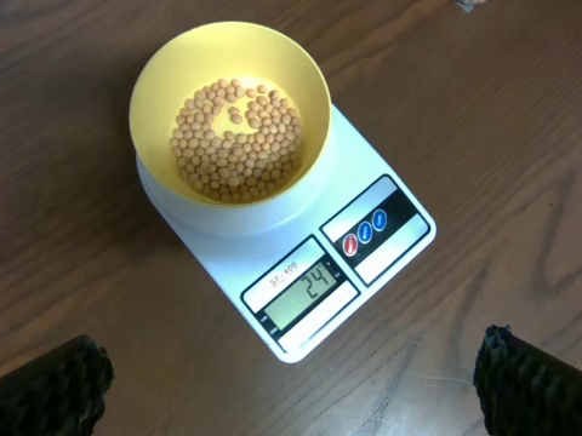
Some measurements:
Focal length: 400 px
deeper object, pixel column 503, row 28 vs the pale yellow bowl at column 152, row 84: Pixel column 503, row 28.
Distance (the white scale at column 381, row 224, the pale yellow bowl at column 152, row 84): 18.1 cm.
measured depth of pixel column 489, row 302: 30.0 cm.
